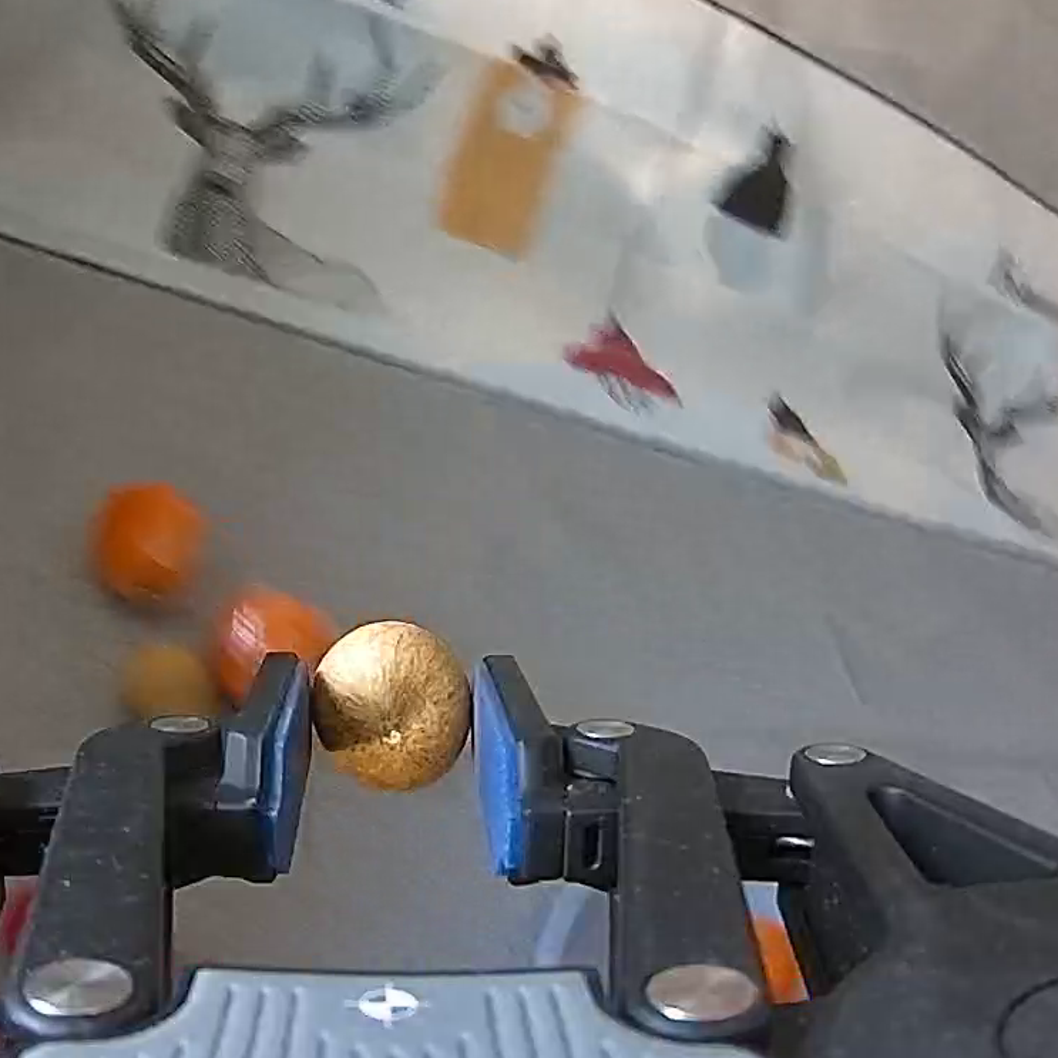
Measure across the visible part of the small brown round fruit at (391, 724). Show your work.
Real size ≈ 2.5 cm
Edges: (391, 621), (391, 789)
Apparent size = 789 − 621 = 168 px
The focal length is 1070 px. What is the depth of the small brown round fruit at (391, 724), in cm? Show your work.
Depth = focal length × real size ÷ apparent size = 1070 × 2.5 ÷ 168 = 15.9 cm
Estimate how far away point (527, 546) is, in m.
0.459
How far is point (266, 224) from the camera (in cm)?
56.2
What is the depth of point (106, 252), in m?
0.497
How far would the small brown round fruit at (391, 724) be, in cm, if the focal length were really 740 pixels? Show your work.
Depth = focal length × real size ÷ apparent size = 740 × 2.5 ÷ 168 = 11.0 cm
